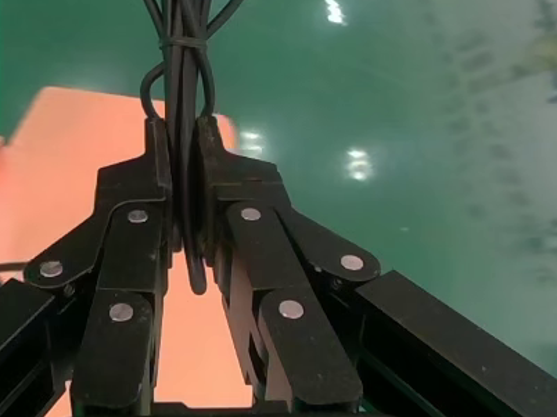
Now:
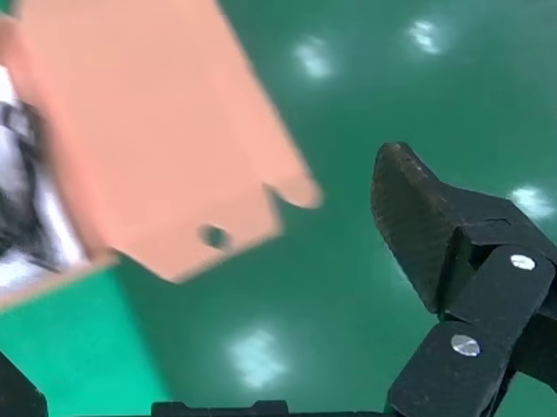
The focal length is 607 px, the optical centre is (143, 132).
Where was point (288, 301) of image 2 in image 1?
out of view
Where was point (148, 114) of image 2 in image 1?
hidden
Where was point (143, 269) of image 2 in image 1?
out of view
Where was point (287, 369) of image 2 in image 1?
out of view
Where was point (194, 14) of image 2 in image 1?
hidden
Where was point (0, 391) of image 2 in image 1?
on the gripper
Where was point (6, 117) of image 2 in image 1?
out of view
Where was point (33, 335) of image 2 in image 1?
out of view
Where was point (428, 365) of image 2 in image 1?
on the gripper
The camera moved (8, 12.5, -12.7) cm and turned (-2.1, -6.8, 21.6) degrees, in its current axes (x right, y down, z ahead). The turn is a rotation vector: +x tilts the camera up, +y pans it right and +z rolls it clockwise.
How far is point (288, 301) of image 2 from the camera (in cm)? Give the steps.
Same point in image 1: out of view, so can't triangulate
Depth ≈ 61.8 cm
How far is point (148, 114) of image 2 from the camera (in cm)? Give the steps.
Same point in image 1: hidden, so can't triangulate
Depth ≈ 57.0 cm
